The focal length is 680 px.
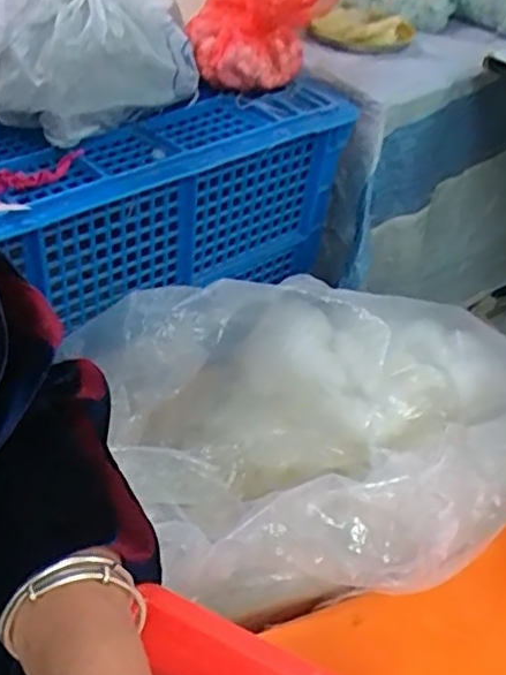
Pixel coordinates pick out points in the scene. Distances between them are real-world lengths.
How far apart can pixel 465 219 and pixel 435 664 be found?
75.0 cm

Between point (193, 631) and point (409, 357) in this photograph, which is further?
point (409, 357)

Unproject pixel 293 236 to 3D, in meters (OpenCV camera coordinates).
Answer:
(0.045, -0.119, 0.836)

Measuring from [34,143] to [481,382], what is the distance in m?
0.502

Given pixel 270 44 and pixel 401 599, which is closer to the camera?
pixel 401 599

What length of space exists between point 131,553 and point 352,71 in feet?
2.182

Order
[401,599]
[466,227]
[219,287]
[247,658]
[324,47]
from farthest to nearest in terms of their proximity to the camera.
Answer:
[466,227] > [324,47] > [219,287] > [401,599] > [247,658]

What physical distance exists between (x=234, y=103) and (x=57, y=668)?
60.3 centimetres

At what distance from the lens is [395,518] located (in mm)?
585

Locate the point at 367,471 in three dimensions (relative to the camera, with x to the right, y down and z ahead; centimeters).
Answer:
(11.0, 13.3, 68.2)

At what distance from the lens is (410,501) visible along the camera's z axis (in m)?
0.606

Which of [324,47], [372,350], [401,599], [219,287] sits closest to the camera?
[401,599]

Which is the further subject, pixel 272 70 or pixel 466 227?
pixel 466 227

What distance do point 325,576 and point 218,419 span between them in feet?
0.699

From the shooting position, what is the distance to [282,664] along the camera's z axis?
34.4cm

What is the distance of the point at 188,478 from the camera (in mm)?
630

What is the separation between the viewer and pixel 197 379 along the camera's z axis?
2.258ft

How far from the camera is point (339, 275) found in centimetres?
85.0

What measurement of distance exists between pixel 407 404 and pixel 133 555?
449mm

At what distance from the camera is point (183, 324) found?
598 mm

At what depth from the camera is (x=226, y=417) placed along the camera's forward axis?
2.343ft

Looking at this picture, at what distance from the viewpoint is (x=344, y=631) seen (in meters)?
0.553

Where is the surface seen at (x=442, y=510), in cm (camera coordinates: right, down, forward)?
(15.8, 14.8, 59.4)
